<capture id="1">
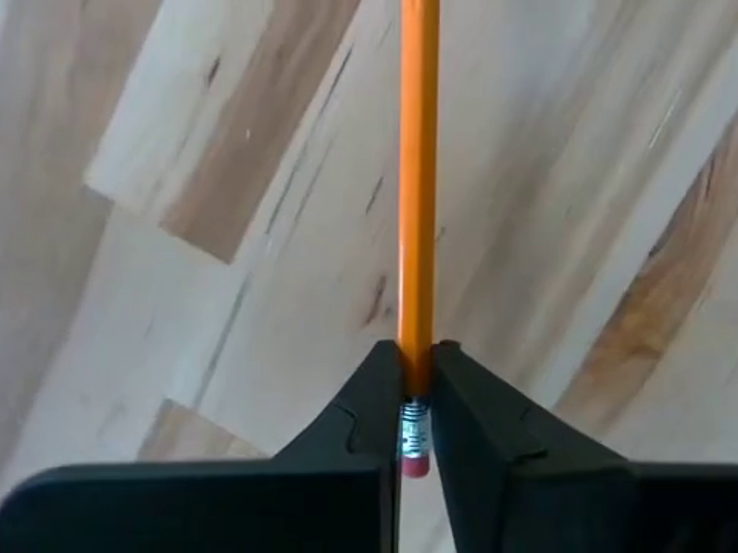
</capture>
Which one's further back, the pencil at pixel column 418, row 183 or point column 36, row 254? point column 36, row 254
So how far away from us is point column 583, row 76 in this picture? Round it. 0.11 m
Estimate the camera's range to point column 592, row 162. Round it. 0.11 m
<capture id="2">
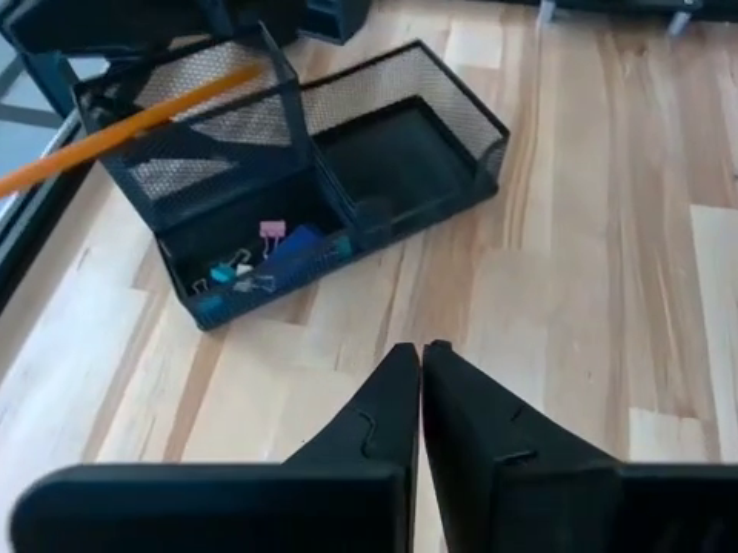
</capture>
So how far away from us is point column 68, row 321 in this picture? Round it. 0.29 m
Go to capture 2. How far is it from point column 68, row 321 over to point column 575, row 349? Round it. 0.29 m
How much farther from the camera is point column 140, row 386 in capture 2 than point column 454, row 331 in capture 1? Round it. 0.15 m
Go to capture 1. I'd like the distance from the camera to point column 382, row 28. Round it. 0.11 m
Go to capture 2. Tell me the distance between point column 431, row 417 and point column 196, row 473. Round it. 0.06 m
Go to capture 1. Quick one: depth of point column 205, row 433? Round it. 0.13 m
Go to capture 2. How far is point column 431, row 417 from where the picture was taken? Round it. 0.09 m
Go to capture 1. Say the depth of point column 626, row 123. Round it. 0.11 m
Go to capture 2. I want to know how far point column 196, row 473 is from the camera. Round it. 0.04 m
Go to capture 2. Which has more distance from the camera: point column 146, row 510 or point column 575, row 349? point column 575, row 349
